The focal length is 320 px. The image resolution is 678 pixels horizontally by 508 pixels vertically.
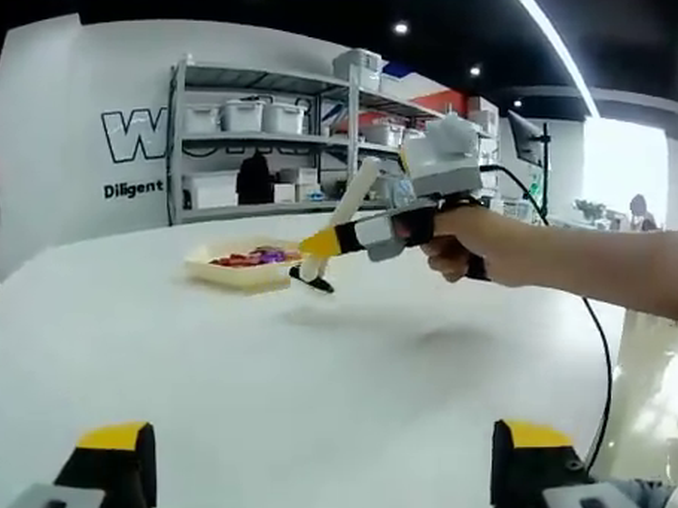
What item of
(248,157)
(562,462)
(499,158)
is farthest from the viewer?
(499,158)

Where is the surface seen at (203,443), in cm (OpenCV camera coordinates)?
(-8.0, 11.0, 14.9)

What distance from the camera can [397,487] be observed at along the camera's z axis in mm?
128

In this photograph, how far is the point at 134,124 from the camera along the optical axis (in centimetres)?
205.5

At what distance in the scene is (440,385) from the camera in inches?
8.62

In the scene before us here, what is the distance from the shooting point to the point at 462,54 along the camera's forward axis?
3402mm

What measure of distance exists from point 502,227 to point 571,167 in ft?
18.28

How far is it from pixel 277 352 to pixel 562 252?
265mm

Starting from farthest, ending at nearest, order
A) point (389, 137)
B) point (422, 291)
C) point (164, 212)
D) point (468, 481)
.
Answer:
point (389, 137) → point (164, 212) → point (422, 291) → point (468, 481)

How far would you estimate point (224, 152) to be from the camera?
2605 mm

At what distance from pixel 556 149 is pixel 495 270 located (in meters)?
5.70

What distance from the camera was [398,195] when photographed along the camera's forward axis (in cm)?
268.0

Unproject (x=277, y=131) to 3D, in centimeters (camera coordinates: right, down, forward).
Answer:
(-45.2, -94.3, 225.2)

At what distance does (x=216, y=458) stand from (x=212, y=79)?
272.4cm

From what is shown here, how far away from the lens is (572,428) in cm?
15.2

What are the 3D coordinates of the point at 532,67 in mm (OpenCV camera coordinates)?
(2815, -2780, 3325)

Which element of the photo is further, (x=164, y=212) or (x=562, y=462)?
(x=164, y=212)

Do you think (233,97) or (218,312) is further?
(233,97)

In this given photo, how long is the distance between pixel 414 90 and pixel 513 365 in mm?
4376

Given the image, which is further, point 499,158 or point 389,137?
point 499,158

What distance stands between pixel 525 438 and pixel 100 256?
817mm

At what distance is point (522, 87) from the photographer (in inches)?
161.26

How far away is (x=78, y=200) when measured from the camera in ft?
6.03
